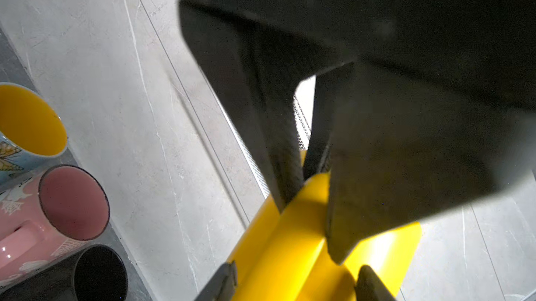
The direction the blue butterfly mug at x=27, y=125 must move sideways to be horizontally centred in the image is right.
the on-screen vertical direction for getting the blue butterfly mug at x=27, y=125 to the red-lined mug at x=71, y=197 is down
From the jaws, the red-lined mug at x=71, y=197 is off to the left as seen in the photo.
